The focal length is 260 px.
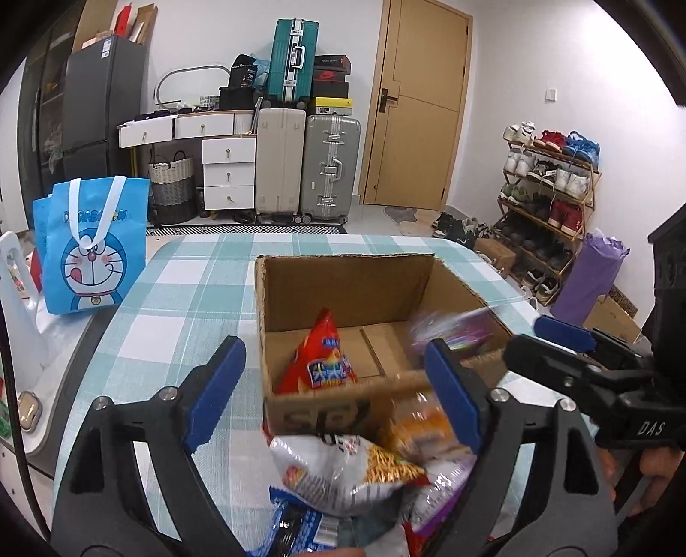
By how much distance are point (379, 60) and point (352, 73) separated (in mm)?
348

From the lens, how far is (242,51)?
1673 millimetres

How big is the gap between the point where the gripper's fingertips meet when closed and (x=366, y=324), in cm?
26.1

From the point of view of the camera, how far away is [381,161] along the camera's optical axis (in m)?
2.593

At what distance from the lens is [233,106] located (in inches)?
67.45

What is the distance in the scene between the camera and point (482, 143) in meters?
2.354

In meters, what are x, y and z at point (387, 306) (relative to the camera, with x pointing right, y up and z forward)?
(0.076, -0.054, 0.374)

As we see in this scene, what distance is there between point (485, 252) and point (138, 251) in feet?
7.073

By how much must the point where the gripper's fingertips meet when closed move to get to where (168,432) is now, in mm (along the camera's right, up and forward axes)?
(-45, -10, -79)

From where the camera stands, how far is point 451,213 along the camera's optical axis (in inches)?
113.92

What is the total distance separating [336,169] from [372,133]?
0.791m

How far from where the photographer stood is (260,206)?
2087mm

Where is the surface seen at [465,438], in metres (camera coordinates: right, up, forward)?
(0.044, -0.057, 0.066)

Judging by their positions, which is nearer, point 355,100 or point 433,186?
point 355,100

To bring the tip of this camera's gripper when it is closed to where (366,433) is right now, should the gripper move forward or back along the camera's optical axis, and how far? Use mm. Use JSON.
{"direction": "forward", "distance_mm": 71}

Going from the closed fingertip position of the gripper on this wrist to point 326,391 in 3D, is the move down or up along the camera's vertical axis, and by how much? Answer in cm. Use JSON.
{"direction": "down", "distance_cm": 4.6}

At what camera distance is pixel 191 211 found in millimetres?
2037

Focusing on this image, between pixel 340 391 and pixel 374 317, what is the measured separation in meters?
0.225

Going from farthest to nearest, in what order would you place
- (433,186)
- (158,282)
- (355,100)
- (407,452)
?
1. (433,186)
2. (355,100)
3. (158,282)
4. (407,452)

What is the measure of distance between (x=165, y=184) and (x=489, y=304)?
2.269 meters

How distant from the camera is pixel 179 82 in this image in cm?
165.6

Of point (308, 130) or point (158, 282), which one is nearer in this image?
point (158, 282)

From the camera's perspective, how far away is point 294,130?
1.821 m

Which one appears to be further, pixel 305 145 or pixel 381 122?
pixel 381 122

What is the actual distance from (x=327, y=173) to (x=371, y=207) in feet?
2.757

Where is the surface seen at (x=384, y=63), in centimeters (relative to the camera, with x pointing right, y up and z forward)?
(50.5, 207.9, 205.3)

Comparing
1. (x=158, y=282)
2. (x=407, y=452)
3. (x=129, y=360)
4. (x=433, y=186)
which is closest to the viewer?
(x=407, y=452)
